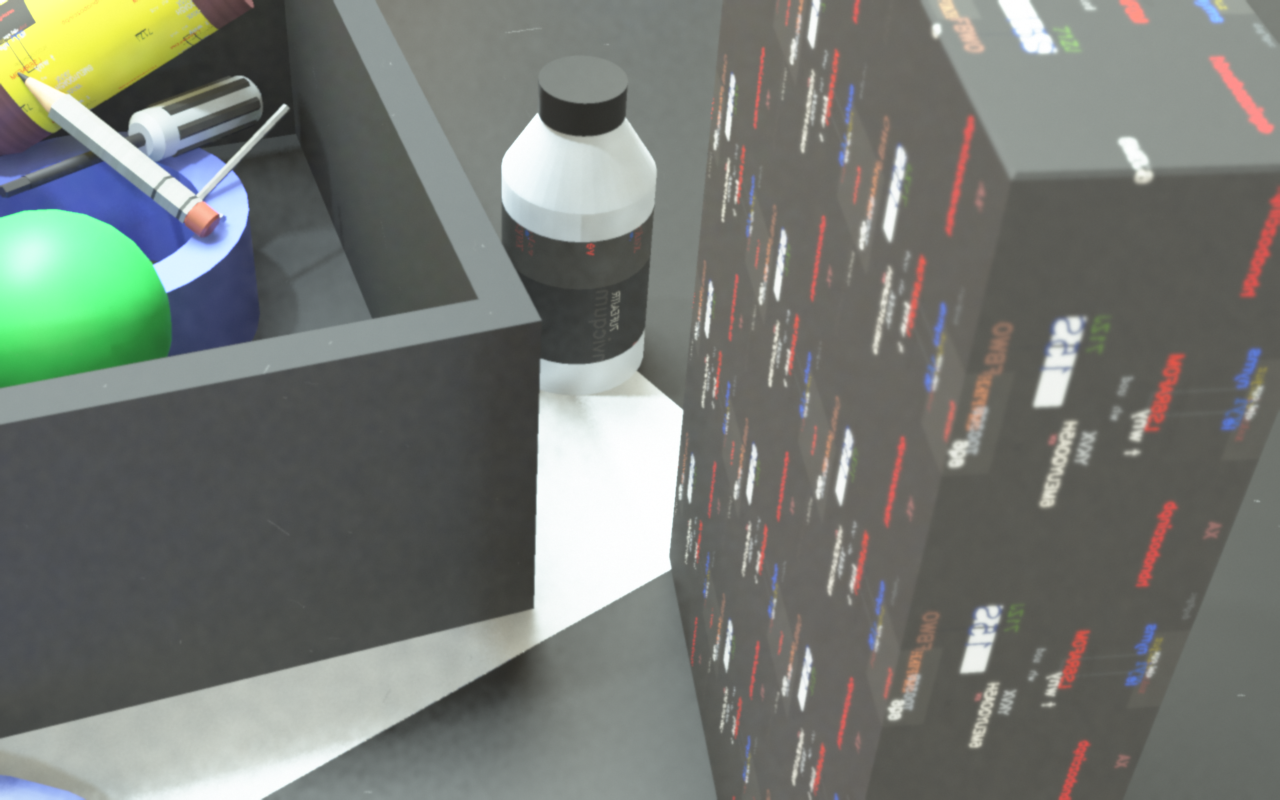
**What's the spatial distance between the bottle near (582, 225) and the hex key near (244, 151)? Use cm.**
13.7 centimeters.

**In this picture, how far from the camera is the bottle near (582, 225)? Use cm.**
59.6 centimeters.

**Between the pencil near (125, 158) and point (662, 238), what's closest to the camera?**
The pencil near (125, 158).

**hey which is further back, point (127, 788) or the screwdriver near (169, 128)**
The screwdriver near (169, 128).

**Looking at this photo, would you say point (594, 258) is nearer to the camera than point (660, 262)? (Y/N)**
Y.

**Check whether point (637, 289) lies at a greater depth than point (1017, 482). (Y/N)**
Y.

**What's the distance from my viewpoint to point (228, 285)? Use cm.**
62.3 centimeters.

